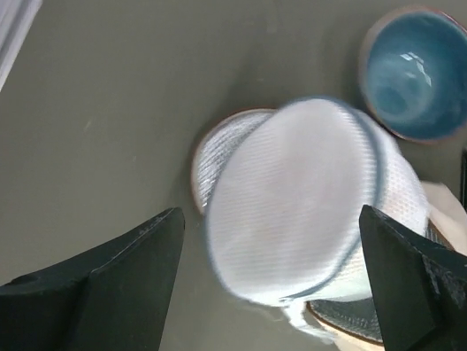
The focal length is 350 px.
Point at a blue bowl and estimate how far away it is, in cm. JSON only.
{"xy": [421, 63], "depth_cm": 40.2}
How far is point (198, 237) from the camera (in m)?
0.382
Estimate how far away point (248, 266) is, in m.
0.252
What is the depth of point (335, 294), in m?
0.255
